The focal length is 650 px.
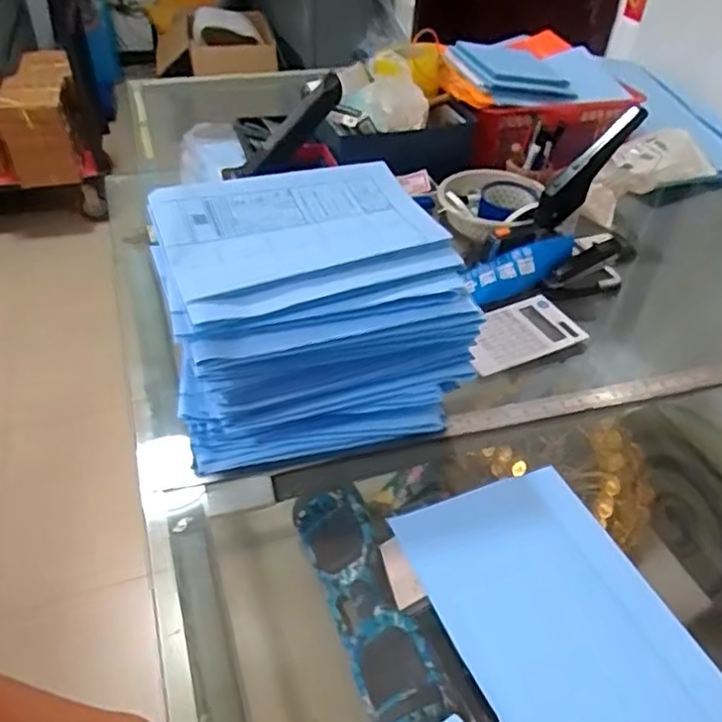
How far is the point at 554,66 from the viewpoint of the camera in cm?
136.6

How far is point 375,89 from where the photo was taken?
1.18 meters

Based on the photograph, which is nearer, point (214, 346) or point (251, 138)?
point (214, 346)

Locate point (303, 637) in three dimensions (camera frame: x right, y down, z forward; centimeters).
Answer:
(-14.5, 70.4, 165.1)

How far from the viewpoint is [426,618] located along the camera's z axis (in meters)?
1.37

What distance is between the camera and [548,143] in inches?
45.30

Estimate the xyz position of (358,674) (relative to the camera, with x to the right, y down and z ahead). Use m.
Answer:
(-0.005, 0.690, 1.423)

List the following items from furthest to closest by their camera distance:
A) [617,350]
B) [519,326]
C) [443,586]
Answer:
[617,350] > [519,326] > [443,586]

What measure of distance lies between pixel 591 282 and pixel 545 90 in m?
0.52

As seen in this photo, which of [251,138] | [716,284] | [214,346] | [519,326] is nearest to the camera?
[214,346]

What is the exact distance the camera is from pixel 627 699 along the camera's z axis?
0.65 metres

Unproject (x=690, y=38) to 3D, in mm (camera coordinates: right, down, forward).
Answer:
(811, -794, 1593)

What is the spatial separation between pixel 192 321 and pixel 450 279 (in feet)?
0.89

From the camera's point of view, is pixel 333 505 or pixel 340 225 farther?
pixel 333 505

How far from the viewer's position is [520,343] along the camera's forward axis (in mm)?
905

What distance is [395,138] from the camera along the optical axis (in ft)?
3.93

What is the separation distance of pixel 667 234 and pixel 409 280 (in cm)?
108.0

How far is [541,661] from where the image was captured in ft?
2.25

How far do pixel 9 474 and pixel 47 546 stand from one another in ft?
0.89

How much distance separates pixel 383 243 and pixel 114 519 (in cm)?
166.5

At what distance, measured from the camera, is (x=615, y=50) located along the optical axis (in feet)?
5.84

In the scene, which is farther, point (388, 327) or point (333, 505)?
point (333, 505)

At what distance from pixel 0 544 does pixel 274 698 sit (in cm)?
95.0
